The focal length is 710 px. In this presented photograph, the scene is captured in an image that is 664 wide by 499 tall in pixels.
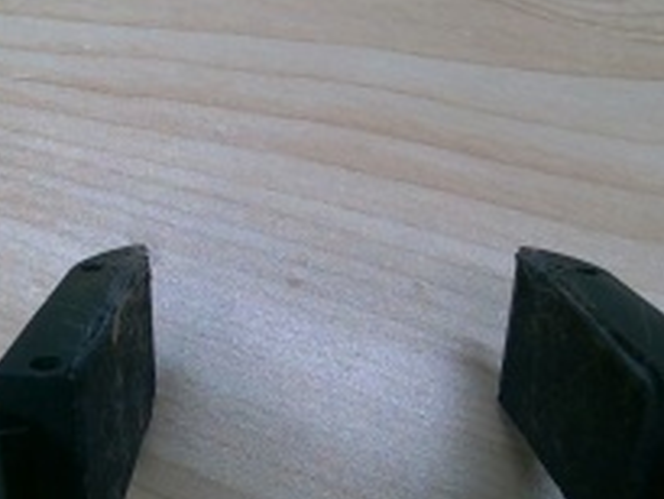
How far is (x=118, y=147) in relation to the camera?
0.130 m

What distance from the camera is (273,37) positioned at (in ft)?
0.486

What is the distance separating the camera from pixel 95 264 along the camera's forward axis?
0.086 m

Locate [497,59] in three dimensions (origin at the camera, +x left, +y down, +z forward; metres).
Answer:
(-0.033, -0.039, 0.149)

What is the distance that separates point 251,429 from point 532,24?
4.17 inches

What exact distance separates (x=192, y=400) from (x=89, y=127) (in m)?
0.059

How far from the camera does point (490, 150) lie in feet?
0.447

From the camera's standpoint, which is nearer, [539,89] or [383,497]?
[383,497]

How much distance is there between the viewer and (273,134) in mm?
135

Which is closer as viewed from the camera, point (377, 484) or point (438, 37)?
point (377, 484)

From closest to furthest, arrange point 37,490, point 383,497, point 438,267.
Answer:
point 37,490, point 383,497, point 438,267

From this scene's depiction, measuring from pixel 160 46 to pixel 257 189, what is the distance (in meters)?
0.042

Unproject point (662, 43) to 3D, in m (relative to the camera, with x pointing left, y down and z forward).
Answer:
(-0.069, -0.043, 0.155)

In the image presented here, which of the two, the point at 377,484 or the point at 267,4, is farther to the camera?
the point at 267,4

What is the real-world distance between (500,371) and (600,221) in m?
0.036

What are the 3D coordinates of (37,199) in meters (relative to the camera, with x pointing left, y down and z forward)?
(0.053, -0.009, 0.123)

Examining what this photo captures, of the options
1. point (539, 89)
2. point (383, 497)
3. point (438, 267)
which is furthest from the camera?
point (539, 89)

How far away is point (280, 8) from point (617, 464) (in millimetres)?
116

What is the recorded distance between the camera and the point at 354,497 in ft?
0.330

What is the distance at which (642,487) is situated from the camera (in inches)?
2.75

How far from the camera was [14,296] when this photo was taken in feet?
0.370

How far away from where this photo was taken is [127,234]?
4.76 inches

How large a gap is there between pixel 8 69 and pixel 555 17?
11.5 centimetres
